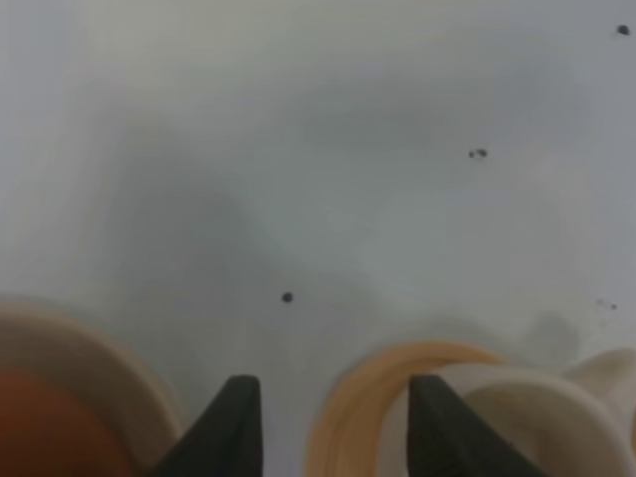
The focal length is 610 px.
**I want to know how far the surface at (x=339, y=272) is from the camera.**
16.9 centimeters

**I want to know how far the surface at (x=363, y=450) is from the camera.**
16.3 centimeters

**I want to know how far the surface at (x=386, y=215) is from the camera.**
17.0 centimeters

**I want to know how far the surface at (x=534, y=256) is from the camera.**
16.9 centimeters

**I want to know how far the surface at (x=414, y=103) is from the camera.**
17.4 centimeters

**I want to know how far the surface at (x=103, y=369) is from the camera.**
16.6 centimeters

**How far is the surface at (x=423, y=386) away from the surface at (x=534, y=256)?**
7.7 centimeters

